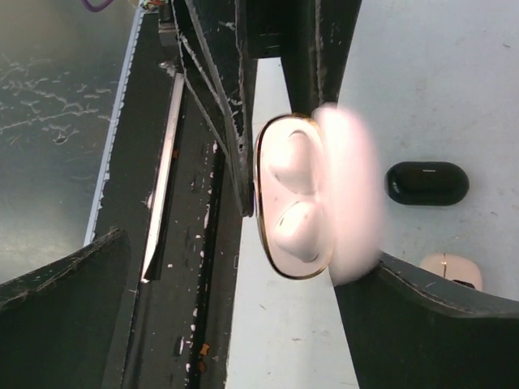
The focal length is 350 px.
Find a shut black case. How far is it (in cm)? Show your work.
Pixel: (427, 182)
Edges: (427, 161), (427, 205)
Apparent size = 205 − 161 = 44 px
True size ≈ 3.8 cm
Distance = focal length × true size ÷ apparent size = 350 × 3.8 ÷ 44 = 30.2 cm
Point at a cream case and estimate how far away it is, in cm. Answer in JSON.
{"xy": [453, 270], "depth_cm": 27.1}
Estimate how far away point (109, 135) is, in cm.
39.6
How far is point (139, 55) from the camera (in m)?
0.425
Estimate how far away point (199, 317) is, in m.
0.322
